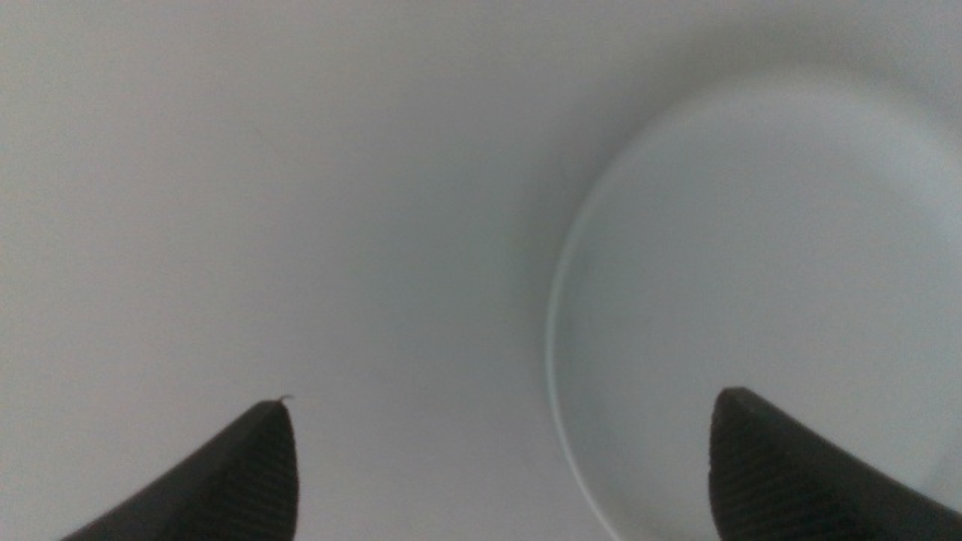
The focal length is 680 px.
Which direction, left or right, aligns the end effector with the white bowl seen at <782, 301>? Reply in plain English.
Right!

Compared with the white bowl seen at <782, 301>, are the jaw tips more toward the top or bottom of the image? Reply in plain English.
The jaw tips are closer to the bottom edge than the white bowl seen at <782, 301>.

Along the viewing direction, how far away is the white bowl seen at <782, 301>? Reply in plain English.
Its depth is about 258 mm.

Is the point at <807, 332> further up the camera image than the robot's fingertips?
Yes.

